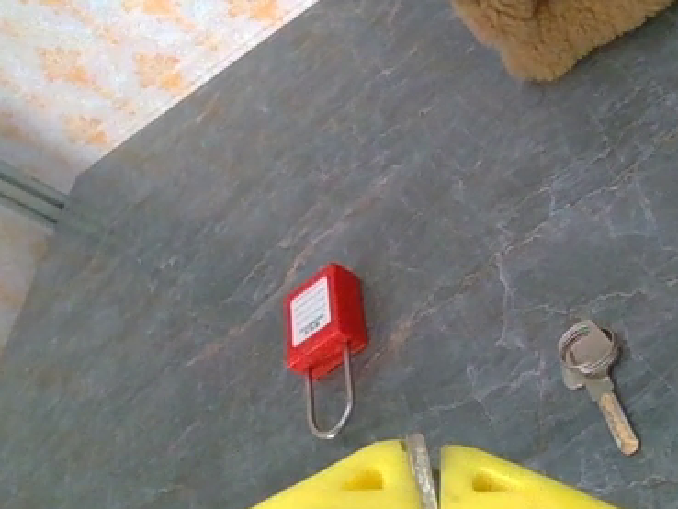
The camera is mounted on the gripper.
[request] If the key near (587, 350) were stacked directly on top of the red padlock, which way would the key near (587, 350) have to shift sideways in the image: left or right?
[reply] Left
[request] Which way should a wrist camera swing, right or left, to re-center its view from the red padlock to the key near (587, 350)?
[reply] Right
